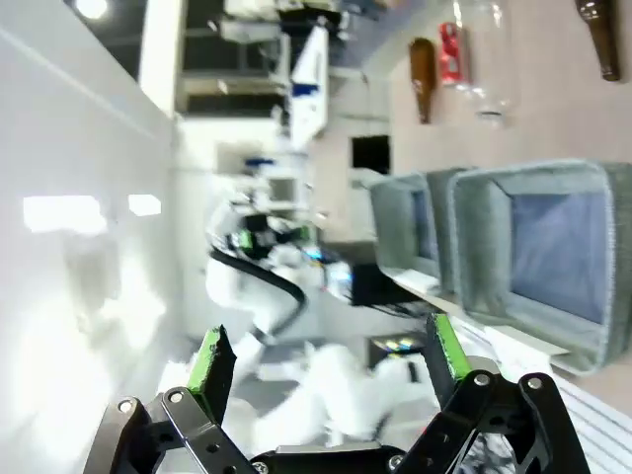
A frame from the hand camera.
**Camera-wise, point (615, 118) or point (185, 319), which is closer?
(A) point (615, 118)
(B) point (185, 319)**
(A)

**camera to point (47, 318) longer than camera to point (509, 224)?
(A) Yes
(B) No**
(A)

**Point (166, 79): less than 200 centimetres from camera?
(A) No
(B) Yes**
(A)

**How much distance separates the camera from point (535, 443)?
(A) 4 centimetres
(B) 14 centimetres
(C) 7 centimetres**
(C)

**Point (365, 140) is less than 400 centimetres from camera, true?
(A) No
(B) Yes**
(B)

